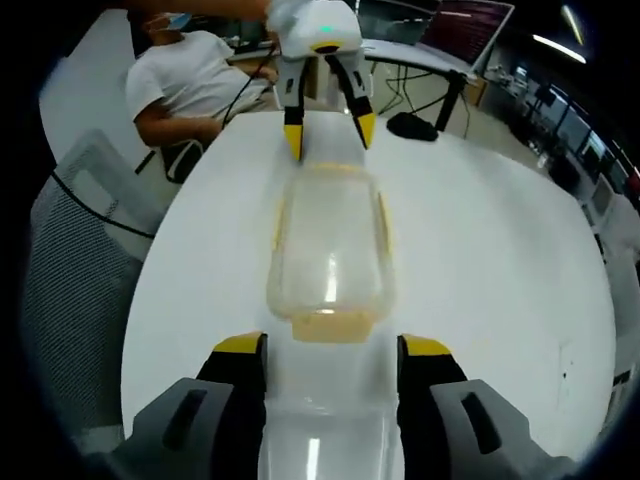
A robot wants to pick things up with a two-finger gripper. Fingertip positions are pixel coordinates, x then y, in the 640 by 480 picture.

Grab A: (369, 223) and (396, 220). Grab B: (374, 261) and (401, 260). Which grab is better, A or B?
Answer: A

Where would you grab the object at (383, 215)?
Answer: [[370, 220], [395, 222]]

